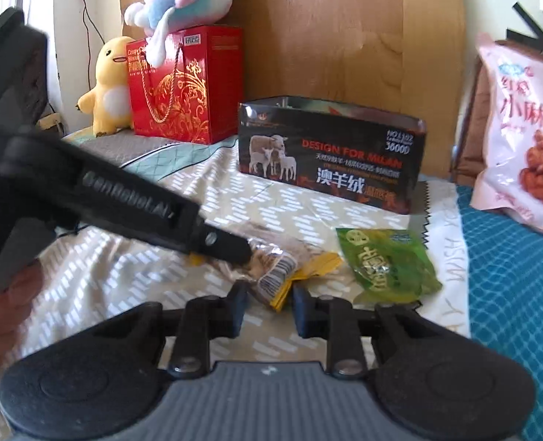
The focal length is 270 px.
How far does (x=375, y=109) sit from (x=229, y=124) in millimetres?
243

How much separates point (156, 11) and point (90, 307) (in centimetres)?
39.7

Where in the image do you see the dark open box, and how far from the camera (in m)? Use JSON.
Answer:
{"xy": [330, 157], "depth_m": 0.261}

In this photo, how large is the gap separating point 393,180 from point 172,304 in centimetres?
21.4

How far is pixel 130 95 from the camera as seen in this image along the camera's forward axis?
0.449 m

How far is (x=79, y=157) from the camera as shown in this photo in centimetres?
7.1

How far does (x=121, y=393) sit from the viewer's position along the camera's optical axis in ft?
0.136

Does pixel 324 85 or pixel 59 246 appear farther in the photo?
pixel 324 85

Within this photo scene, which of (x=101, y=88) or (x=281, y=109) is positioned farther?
(x=101, y=88)

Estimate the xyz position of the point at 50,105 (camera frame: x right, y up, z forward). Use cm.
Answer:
(-66.6, 34.9, 57.3)

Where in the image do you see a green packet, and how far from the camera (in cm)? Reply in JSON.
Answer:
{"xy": [384, 264], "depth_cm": 17.1}

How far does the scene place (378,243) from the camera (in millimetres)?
198

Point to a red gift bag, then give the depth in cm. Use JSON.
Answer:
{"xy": [186, 88], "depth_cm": 38.6}

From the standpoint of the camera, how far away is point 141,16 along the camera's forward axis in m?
0.325

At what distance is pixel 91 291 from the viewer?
0.161 meters

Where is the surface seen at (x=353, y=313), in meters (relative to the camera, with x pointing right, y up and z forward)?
(0.027, -0.030, 0.084)

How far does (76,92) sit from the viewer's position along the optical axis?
1.937ft

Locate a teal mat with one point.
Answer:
(513,279)

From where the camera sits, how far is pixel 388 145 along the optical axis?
22.7 centimetres

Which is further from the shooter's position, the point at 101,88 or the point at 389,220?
the point at 101,88
